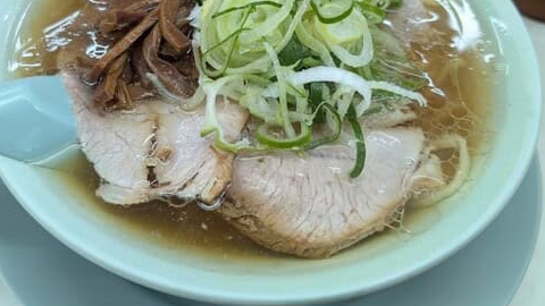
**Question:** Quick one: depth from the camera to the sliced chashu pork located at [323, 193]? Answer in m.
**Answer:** 0.375 meters.

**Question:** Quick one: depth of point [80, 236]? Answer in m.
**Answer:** 0.340 meters.

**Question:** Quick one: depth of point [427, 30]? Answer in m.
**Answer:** 0.441 meters.

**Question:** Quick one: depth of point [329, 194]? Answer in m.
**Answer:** 0.375 meters.

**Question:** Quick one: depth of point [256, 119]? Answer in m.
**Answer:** 0.385 meters.

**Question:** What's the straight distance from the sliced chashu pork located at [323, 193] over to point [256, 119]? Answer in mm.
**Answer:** It's about 36 millimeters.

